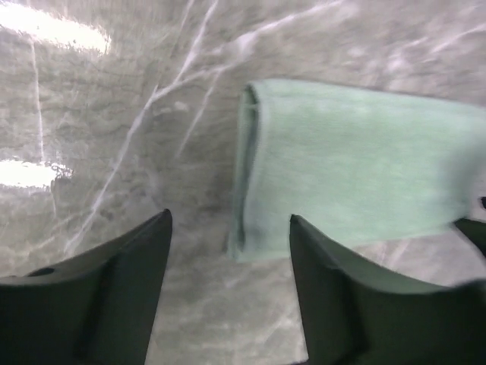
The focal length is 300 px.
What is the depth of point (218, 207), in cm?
20.8
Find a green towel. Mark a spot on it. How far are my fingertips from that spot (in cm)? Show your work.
Where the fingertips would meet: at (230, 219), depth ≈ 14.9 cm
Green towel: at (375, 165), depth ≈ 25.4 cm
Forward = object depth - fingertip depth = 25.4 - 14.9 = 10.5 cm
Right of the fingertips ≈ 12.1 cm
Down from the fingertips ≈ -3.4 cm
Total distance = √(forward² + right² + down²) = √(10.5² + 12.1² + (-3.4)²) = 16.4 cm
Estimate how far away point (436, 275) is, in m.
0.356
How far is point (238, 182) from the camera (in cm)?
20.9
